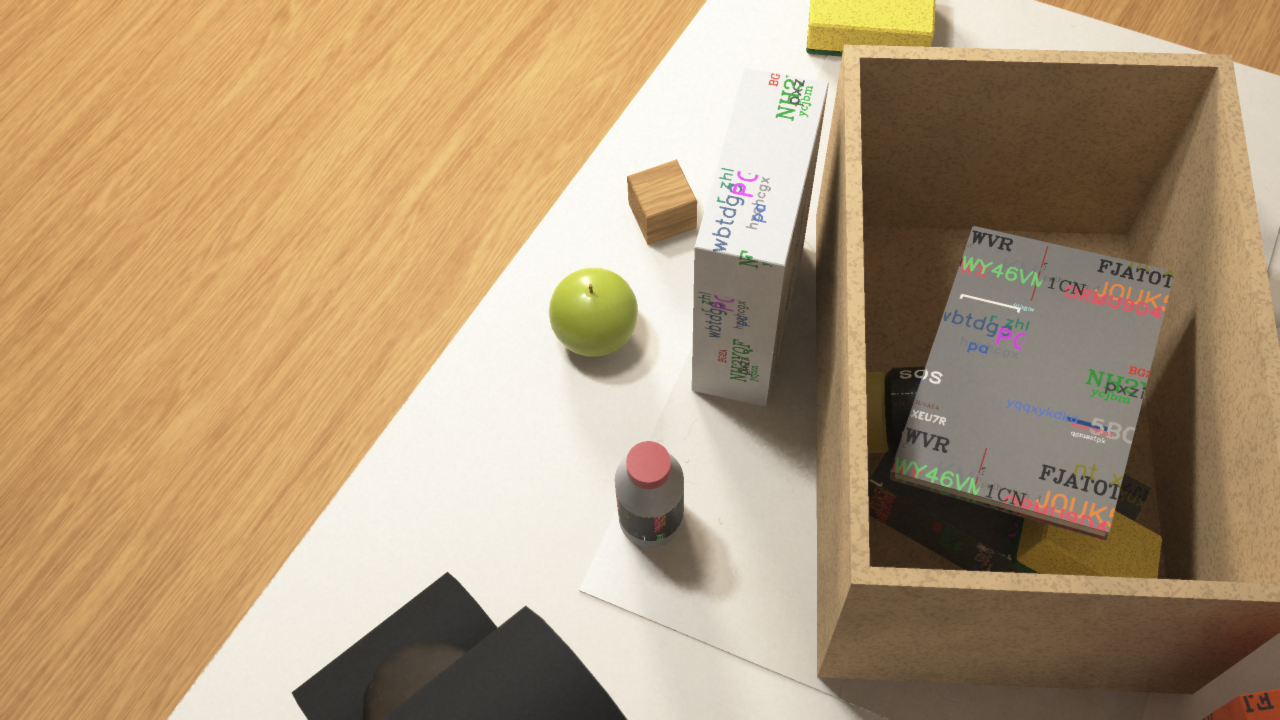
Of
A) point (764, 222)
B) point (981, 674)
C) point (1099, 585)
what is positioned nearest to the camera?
point (1099, 585)

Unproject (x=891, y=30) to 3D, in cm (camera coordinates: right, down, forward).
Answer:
(21.2, -27.7, 120.3)

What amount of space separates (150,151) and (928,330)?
1.34 m

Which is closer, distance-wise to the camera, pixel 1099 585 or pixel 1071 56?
pixel 1099 585

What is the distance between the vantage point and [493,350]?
3.692 ft

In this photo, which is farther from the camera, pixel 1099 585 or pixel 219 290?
pixel 219 290

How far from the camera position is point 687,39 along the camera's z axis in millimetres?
1255

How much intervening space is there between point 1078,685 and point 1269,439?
23.6 cm

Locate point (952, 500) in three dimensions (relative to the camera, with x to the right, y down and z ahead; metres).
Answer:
(0.217, 0.098, 0.992)

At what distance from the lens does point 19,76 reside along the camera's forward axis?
2.12 metres

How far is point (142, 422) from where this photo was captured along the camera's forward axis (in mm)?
1862

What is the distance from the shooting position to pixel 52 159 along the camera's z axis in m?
2.05

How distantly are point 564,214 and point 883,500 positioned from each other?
0.36 m

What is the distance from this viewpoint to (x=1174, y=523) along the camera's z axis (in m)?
1.01

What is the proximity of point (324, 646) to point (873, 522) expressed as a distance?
1.338 feet

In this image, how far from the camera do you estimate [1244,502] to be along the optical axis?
88.4cm

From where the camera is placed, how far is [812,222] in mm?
1168
